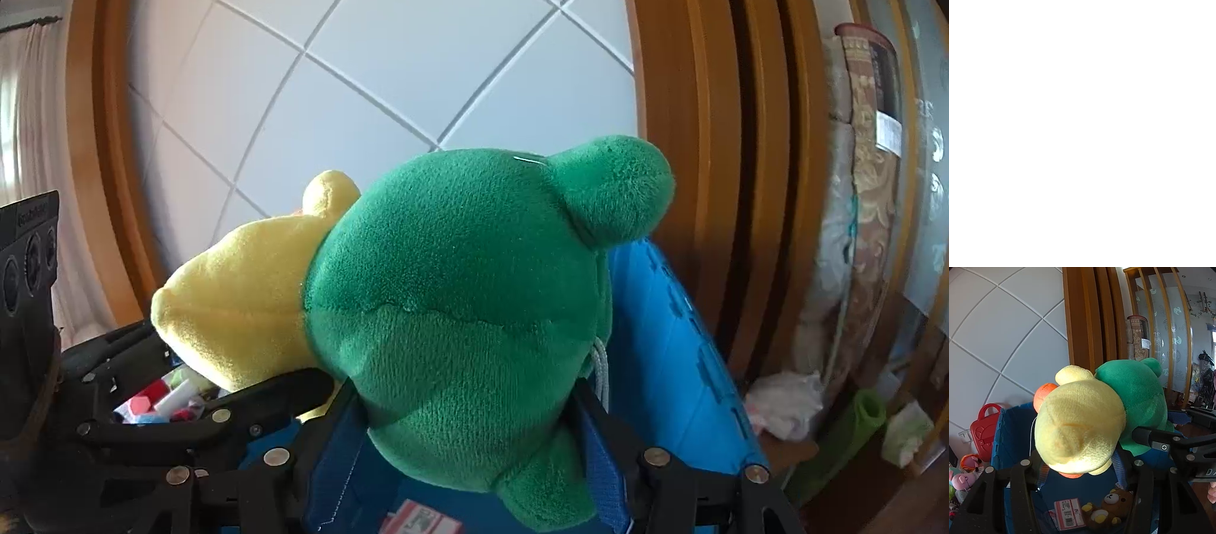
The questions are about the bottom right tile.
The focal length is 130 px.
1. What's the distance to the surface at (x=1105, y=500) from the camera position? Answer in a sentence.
Looking through the camera, the surface at (x=1105, y=500) is about 10.7 inches away.
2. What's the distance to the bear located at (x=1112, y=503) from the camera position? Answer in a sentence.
Looking through the camera, the bear located at (x=1112, y=503) is about 10.1 inches away.
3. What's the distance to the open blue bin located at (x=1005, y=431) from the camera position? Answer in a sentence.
Looking through the camera, the open blue bin located at (x=1005, y=431) is about 13.2 inches away.
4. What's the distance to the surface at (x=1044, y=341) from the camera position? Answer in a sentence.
Looking through the camera, the surface at (x=1044, y=341) is about 26.7 inches away.
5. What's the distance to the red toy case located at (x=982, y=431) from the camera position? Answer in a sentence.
Looking through the camera, the red toy case located at (x=982, y=431) is about 17.9 inches away.
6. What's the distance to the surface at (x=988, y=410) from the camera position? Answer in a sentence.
Looking through the camera, the surface at (x=988, y=410) is about 22.6 inches away.
